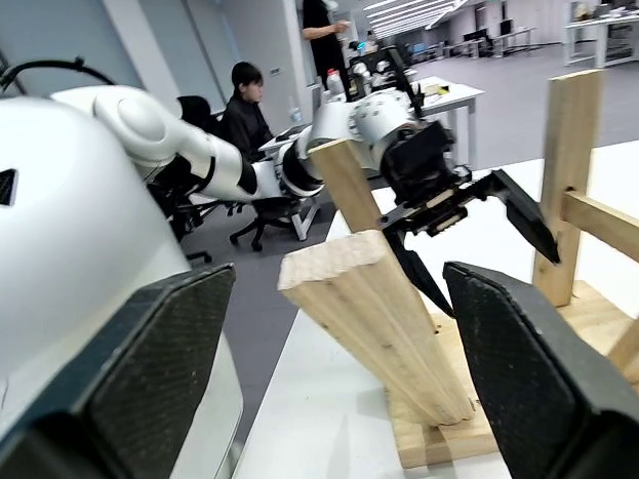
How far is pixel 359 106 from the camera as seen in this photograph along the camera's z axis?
31.0 cm

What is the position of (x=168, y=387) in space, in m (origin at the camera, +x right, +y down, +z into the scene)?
(-0.032, 0.031, 0.065)

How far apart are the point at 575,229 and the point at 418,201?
0.500 ft

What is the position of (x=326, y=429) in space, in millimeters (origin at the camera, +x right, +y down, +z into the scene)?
(7, 184, 293)

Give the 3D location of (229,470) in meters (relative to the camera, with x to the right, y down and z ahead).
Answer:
(-0.085, 0.218, 0.288)

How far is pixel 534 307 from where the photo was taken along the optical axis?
0.061m

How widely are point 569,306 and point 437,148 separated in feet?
0.852

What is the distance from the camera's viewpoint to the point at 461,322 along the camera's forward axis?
0.299ft

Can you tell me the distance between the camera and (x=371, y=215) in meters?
0.269

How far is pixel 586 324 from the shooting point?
300 mm

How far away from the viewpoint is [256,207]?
458mm

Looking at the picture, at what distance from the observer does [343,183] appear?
0.260 meters

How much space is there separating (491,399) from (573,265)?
0.301 meters

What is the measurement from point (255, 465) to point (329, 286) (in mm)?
261

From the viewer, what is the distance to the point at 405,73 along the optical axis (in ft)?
0.952

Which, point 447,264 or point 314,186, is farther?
point 314,186

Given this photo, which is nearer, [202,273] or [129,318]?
[129,318]

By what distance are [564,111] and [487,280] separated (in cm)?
22.3

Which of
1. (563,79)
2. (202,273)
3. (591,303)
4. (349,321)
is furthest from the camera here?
(591,303)

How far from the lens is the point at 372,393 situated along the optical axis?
31.2cm

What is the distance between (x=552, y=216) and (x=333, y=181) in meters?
0.188

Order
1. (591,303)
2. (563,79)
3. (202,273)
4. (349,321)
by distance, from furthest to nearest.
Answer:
(591,303)
(563,79)
(349,321)
(202,273)
